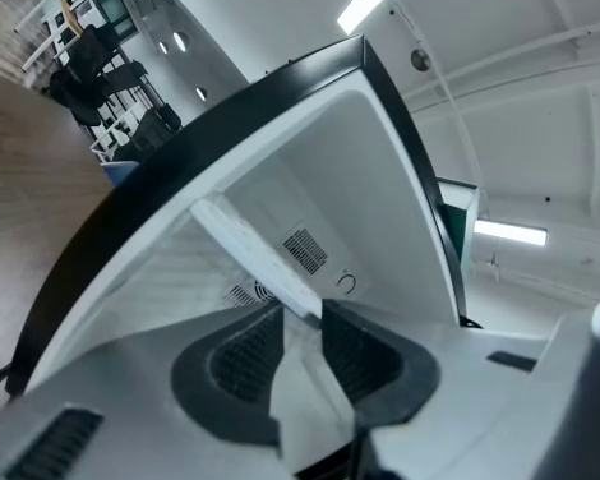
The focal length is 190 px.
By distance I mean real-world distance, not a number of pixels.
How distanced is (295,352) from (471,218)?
1.220 feet

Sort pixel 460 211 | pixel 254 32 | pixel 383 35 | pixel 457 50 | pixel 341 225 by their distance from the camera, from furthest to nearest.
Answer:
pixel 254 32 → pixel 383 35 → pixel 457 50 → pixel 341 225 → pixel 460 211

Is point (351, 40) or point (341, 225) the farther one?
point (341, 225)

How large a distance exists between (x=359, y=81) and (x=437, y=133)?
2684 mm

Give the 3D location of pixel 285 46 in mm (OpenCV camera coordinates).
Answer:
(-241, -2726, 1903)

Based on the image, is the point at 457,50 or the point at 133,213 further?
the point at 457,50

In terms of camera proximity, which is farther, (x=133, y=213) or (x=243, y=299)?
(x=243, y=299)

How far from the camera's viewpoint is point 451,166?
2009 mm

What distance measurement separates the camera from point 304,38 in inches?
74.73

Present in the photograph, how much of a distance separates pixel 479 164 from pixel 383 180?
2.72 meters

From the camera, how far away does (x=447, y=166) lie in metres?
2.06

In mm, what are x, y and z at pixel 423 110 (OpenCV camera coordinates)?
(1492, -1499, 1717)

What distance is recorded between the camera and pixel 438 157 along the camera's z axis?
207.3 cm

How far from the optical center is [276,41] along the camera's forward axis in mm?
1850

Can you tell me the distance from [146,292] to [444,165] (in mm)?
3048

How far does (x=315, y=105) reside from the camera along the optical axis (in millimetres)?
85

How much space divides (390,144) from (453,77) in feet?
7.72

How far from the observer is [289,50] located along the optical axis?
1936mm

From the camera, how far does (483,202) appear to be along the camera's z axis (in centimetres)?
188.1

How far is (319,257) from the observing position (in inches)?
14.08

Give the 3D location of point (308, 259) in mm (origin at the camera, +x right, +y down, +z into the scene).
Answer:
(15, 36, 351)

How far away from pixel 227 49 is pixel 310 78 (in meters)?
3.17

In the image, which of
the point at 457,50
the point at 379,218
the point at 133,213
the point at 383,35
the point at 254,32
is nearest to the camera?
the point at 133,213
